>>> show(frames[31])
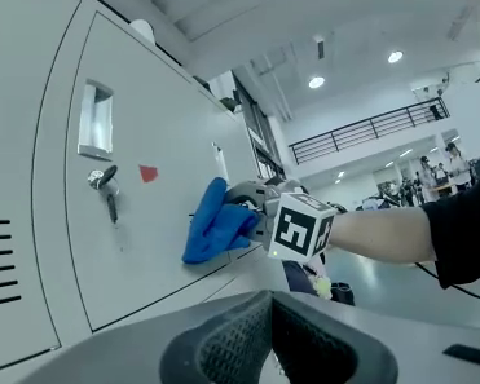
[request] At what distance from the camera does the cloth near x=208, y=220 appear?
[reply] approx. 11.1 inches
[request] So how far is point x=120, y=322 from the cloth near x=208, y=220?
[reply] approx. 6.6 inches
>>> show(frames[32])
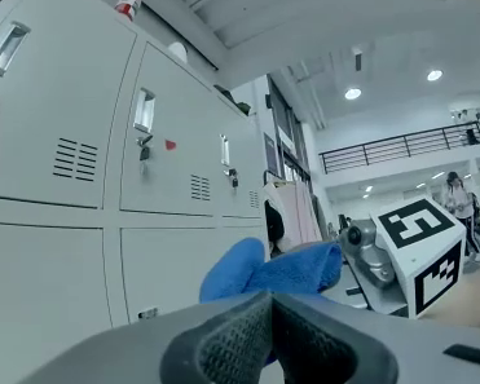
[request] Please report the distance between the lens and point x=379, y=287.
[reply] approx. 4.6 inches
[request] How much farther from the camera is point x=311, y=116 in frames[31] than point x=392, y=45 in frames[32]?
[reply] 101.8 inches
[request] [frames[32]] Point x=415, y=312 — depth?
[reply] approx. 3.7 inches
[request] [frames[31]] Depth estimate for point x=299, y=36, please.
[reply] approx. 44.2 inches
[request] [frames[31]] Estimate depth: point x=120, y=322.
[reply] approx. 6.2 inches
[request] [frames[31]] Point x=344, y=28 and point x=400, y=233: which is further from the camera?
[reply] point x=344, y=28
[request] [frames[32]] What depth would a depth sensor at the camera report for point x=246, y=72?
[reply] approx. 60.5 inches
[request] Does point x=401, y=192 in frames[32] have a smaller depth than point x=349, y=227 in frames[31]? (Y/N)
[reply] N
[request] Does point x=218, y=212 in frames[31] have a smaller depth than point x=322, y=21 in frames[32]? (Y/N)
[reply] Y
